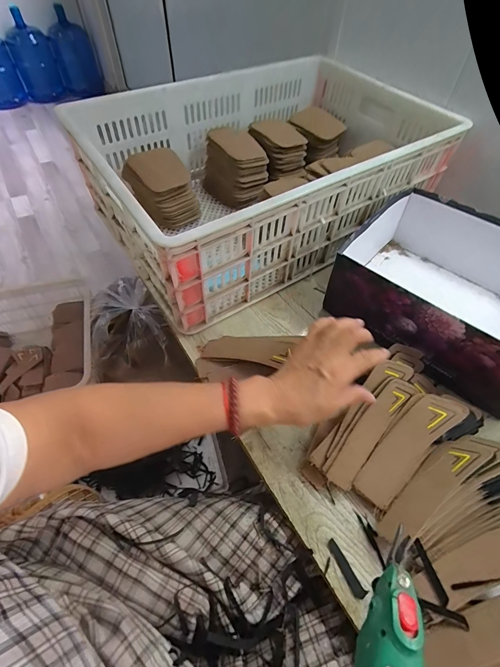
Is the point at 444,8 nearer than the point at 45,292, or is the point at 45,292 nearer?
the point at 444,8

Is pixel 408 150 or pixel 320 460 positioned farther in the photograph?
pixel 408 150

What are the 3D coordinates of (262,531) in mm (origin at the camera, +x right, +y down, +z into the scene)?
(15, 228, 374)

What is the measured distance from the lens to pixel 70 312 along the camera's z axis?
3.750 feet

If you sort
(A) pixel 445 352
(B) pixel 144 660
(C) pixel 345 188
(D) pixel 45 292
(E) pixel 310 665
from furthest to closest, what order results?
(D) pixel 45 292, (C) pixel 345 188, (A) pixel 445 352, (E) pixel 310 665, (B) pixel 144 660

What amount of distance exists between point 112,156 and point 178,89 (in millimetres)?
186

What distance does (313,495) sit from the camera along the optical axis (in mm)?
384

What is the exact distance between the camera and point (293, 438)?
16.63 inches

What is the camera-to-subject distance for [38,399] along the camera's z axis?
0.917 ft

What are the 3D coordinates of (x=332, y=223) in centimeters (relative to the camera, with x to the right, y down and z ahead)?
(13.9, -18.5, 54.6)

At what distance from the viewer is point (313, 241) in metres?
0.558

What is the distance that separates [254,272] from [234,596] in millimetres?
412

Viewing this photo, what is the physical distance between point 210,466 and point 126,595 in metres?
0.585

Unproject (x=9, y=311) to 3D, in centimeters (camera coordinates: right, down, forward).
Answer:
(-84.2, -7.8, 113.6)

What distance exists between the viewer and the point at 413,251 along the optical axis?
657mm

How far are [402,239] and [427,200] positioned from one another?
3.20 inches

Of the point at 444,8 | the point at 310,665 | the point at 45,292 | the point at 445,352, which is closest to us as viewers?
the point at 310,665

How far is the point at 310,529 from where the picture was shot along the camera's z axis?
1.190 ft

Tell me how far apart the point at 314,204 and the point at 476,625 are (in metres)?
0.514

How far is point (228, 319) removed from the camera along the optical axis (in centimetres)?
53.5

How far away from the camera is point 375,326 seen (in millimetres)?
496

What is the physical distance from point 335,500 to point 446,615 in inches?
5.24

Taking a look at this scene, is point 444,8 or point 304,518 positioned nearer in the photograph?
point 304,518
